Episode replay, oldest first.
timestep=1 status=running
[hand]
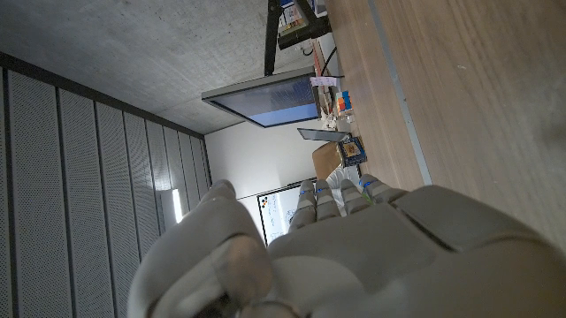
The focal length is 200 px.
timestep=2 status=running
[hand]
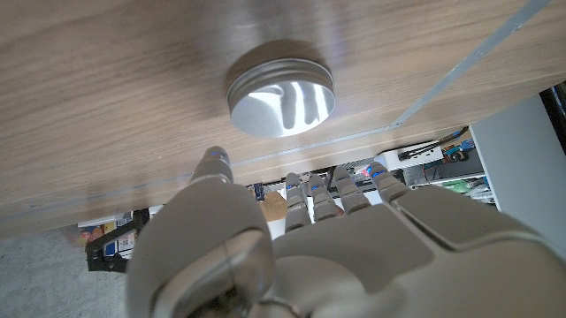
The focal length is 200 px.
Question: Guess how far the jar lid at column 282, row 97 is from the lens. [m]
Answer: 0.13 m

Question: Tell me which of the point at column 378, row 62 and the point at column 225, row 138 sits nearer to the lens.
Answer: the point at column 378, row 62

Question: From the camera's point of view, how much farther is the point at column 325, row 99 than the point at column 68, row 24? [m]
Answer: 0.07 m

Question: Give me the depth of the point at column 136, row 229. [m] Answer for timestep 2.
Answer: 0.67 m

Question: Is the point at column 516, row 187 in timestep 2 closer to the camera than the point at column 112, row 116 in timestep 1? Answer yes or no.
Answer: yes

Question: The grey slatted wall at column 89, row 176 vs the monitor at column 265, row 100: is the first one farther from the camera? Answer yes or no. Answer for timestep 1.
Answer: yes

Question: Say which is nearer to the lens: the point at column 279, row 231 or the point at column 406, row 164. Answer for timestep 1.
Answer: the point at column 406, row 164

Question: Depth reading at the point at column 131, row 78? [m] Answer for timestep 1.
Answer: 1.38 m

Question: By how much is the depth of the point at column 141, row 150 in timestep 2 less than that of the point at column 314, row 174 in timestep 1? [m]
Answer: 2.11 m

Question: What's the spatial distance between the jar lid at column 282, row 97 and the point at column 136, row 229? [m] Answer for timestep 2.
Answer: 0.77 m

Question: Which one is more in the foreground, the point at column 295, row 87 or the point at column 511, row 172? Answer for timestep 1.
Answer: the point at column 511, row 172

